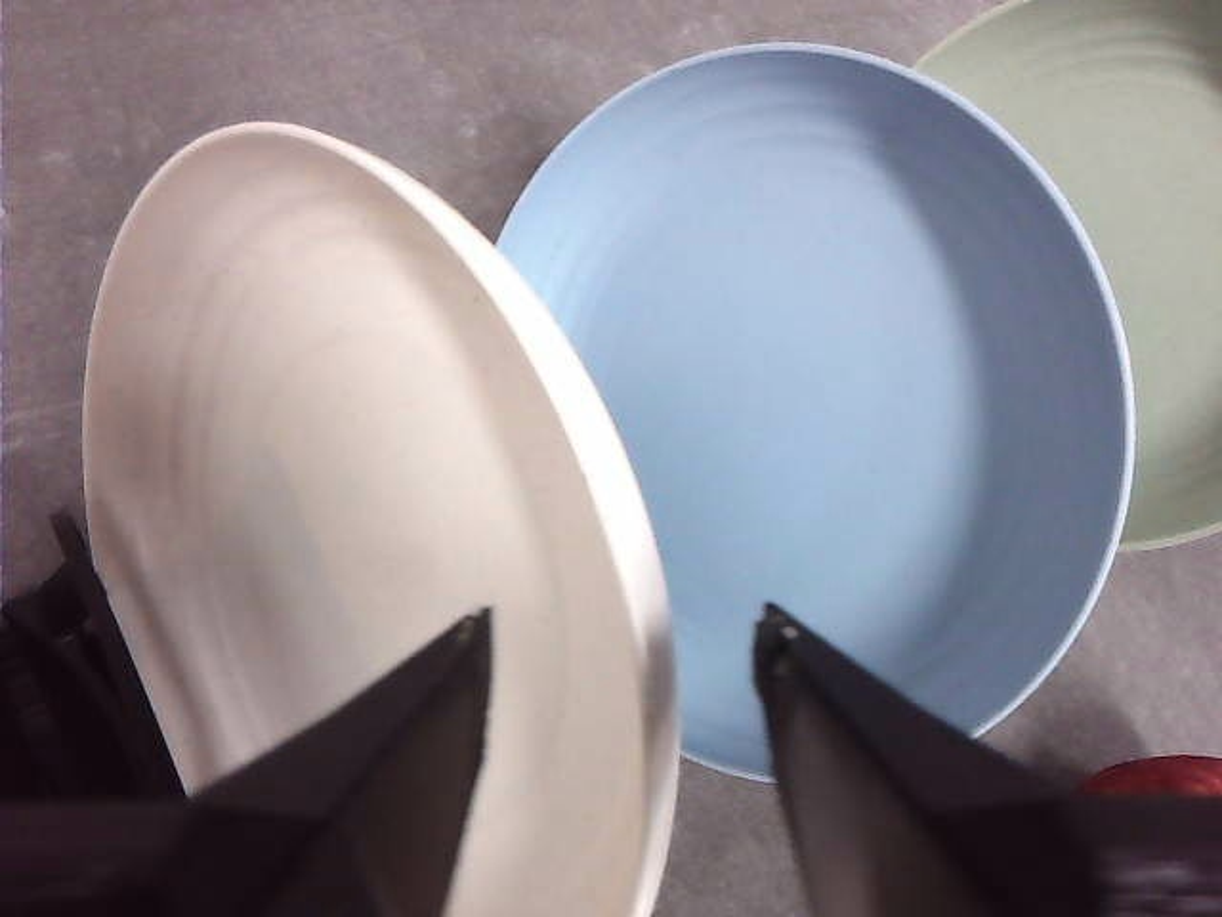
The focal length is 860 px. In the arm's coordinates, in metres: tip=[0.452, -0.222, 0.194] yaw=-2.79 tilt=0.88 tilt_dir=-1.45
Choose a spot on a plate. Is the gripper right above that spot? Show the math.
Plate: at (829, 300)
Going straight down, the gripper lands at: (624, 634)
Error right in the image ~ 0.074 m
Error up in the image ~ 0.117 m
Image right, in the arm's axes = (cos(yaw), sin(yaw)) = (cos(-2.79), sin(-2.79)) = (-0.939, -0.344)
Image up, in the arm's axes = (-sin(yaw), cos(yaw)) = (0.344, -0.939)
Move = error right * image right + error up * image up = 0.074 * (-0.939, -0.344) + 0.117 * (0.344, -0.939) = (-0.029, -0.135) m
Goal = tip + move = (0.452, -0.222) + (-0.029, -0.135) = (0.423, -0.357) m
Length of the move = sqrt((-0.029)**2 + (-0.135)**2) = 0.138 m
Lined up (within 0.02 m)? 0.138 >= 0.02, so no
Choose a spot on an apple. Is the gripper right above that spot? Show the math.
Apple: at (1180, 774)
Going straight down, the gripper lands at: (624, 634)
Error right in the image ~ 0.237 m
Error up in the image ~ 0.008 m (measured parallel to the ground, though from here the point appears below the landing spot)
Image right, in the arm's axes = (cos(yaw), sin(yaw)) = (cos(-2.79), sin(-2.79)) = (-0.939, -0.344)
Image up, in the arm's axes = (-sin(yaw), cos(yaw)) = (0.344, -0.939)
Move = error right * image right + error up * image up = 0.237 * (-0.939, -0.344) + 0.008 * (0.344, -0.939) = (-0.220, -0.089) m
Goal = tip + move = (0.452, -0.222) + (-0.220, -0.089) = (0.232, -0.311) m
Length of the move = sqrt((-0.220)**2 + (-0.089)**2) = 0.237 m
Lined up (within 0.02 m)? 0.237 >= 0.02, so no
